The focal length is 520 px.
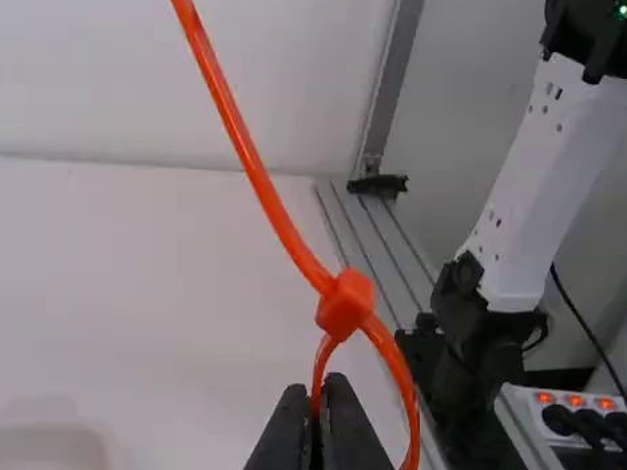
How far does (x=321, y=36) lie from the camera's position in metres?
0.848

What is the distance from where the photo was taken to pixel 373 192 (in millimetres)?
910

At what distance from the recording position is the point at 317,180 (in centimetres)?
95.9

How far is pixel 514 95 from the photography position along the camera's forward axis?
0.961m

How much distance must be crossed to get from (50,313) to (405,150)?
2.140 feet

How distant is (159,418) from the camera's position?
1.641 feet

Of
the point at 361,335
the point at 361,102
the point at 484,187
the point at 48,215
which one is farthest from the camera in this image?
the point at 484,187

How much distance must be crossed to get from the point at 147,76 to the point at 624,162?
963 millimetres

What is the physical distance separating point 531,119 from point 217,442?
38.8 centimetres

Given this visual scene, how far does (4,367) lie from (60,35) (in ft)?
1.690

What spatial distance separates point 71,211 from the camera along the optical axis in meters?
0.757

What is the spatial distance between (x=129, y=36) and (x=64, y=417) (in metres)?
0.588

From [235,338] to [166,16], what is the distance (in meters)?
0.511

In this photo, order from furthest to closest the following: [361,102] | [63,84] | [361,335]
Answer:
1. [361,102]
2. [63,84]
3. [361,335]

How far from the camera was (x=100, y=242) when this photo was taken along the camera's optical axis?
27.96 inches

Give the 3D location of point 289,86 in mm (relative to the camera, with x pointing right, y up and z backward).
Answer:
(-41, 255, -885)

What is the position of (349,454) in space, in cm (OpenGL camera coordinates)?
(0.5, -2.8, -6.7)

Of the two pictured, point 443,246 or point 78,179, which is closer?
point 78,179

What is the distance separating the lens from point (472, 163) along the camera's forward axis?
1025mm

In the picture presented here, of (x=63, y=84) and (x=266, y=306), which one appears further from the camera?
(x=63, y=84)

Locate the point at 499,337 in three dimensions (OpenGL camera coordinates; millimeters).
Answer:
(153, -84, -432)

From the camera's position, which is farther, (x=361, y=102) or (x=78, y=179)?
(x=361, y=102)

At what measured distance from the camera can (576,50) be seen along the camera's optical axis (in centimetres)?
34.5
